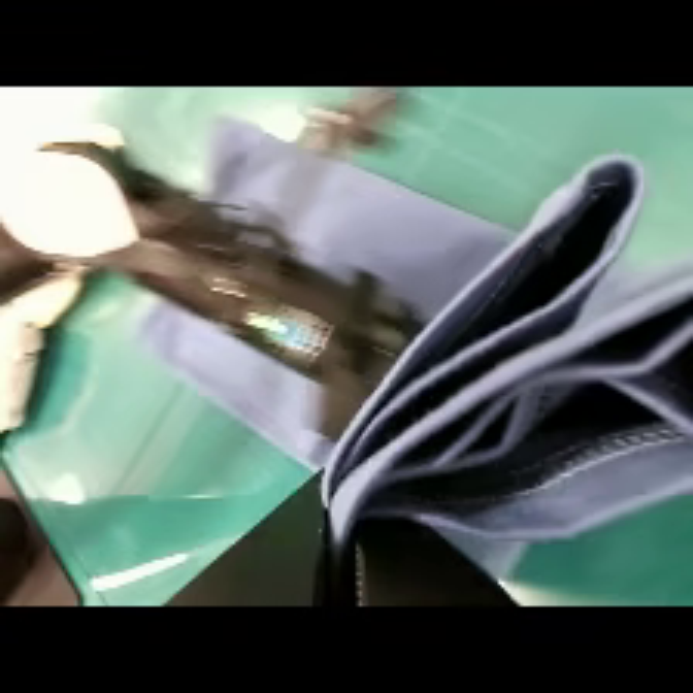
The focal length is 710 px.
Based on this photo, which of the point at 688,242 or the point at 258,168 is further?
the point at 258,168

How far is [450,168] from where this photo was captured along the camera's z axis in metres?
0.500

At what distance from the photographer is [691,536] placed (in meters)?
0.378

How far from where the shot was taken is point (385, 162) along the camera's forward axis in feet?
1.754

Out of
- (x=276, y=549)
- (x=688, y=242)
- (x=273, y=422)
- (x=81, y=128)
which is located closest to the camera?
(x=276, y=549)

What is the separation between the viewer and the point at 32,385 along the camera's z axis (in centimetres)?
77.0

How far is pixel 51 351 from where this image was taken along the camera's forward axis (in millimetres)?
764

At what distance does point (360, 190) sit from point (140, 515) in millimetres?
343

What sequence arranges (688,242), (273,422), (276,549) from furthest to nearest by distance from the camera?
1. (273,422)
2. (688,242)
3. (276,549)

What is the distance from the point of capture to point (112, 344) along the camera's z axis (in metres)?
0.701

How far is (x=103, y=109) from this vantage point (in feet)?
2.523

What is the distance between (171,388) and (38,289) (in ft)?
0.700

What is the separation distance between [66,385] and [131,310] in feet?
0.388

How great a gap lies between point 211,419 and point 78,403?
0.190m

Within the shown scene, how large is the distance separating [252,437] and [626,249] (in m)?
0.305

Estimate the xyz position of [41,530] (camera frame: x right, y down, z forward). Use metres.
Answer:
(-0.264, 0.148, 0.723)

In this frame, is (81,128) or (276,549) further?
(81,128)

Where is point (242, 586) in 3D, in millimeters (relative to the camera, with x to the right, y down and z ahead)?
(-9, 31, 108)

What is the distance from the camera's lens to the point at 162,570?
615mm

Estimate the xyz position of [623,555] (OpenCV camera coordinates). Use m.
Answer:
(0.180, 0.095, 0.397)

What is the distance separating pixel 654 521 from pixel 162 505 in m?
0.395

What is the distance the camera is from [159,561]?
618mm

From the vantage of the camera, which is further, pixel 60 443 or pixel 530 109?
pixel 60 443
